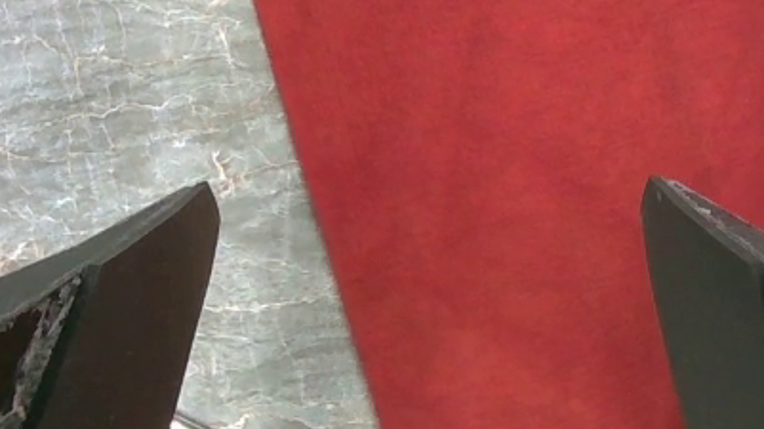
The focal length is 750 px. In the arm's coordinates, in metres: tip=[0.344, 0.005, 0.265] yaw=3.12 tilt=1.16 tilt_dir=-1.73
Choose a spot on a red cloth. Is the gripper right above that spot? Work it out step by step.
Red cloth: at (528, 14)
Going straight down, the gripper lands at: (282, 267)
Gap right in the image ≈ 0.140 m
Gap up in the image ≈ 0.153 m
Image right, in the arm's axes = (cos(yaw), sin(yaw)) = (cos(3.12), sin(3.12)) = (-1.000, 0.022)
Image up, in the arm's axes = (-sin(yaw), cos(yaw)) = (-0.022, -1.000)
Move = gap right · image right + gap up · image up = 0.140 · (-1.000, 0.022) + 0.153 · (-0.022, -1.000) = (-0.143, -0.150) m
New position = tip + move = (0.344, 0.005) + (-0.143, -0.150) = (0.201, -0.145) m
Distance to move = √((-0.143)² + (-0.150)²) = 0.207 m
Lined up (within 0.02 m)? 0.207 ≥ 0.02, so no
